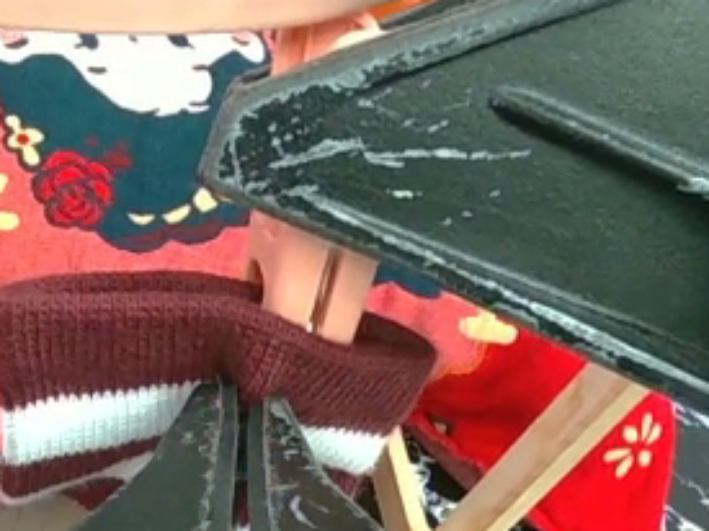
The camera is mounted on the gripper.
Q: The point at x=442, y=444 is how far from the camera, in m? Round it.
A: 0.59 m
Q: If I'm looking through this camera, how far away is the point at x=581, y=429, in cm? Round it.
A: 43 cm
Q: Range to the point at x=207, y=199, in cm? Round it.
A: 47 cm
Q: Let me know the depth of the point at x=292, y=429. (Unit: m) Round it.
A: 0.12 m
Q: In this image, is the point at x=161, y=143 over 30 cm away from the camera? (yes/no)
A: yes
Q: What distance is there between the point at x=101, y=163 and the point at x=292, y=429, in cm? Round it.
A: 34 cm
